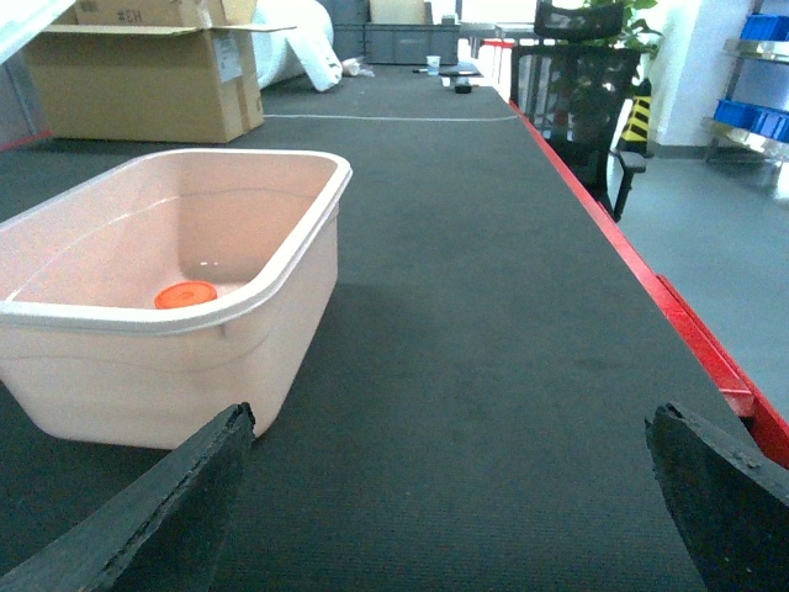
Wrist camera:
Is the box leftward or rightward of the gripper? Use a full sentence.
To grasp the box, the jaws have to slide left.

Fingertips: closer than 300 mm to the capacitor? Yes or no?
No.

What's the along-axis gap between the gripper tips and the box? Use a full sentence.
The forward offset of the box from the gripper's fingertips along the approach axis is 247 mm.

